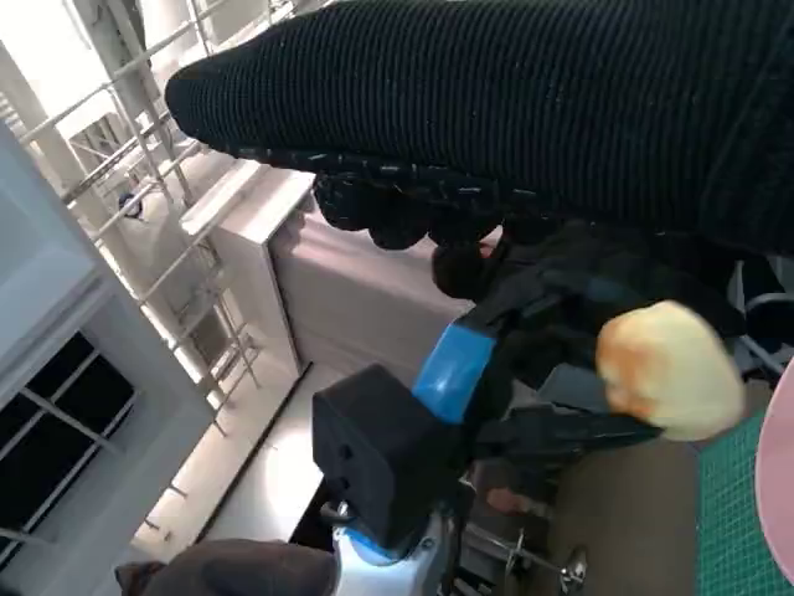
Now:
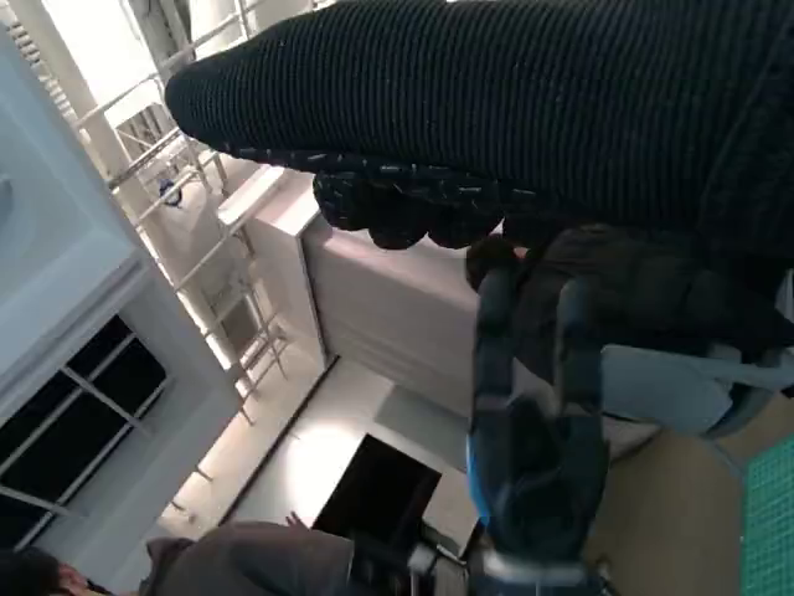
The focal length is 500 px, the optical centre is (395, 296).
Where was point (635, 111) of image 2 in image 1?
on the gripper
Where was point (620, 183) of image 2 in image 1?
on the gripper
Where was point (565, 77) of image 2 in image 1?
on the gripper
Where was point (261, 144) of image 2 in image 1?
on the gripper
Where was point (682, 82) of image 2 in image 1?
on the gripper
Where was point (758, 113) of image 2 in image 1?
on the gripper
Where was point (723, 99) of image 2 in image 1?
on the gripper
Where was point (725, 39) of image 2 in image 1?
on the gripper
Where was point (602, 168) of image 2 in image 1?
on the gripper
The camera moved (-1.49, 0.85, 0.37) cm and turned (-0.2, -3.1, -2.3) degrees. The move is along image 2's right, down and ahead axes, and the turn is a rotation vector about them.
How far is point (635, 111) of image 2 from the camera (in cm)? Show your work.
Same point in image 1: it moves with the camera, so can't triangulate
Depth by eye ≈ 5.5 cm
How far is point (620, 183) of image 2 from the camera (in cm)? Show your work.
Same point in image 1: it moves with the camera, so can't triangulate
Depth by eye ≈ 5.8 cm
